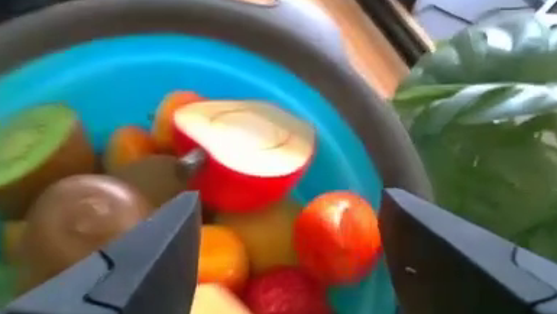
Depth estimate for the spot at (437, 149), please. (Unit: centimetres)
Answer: 21.0 cm
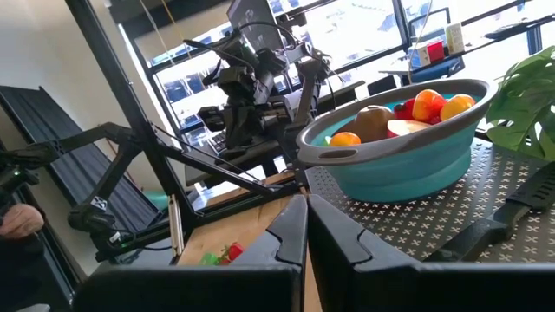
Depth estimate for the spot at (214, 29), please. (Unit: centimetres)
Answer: 306.4 cm
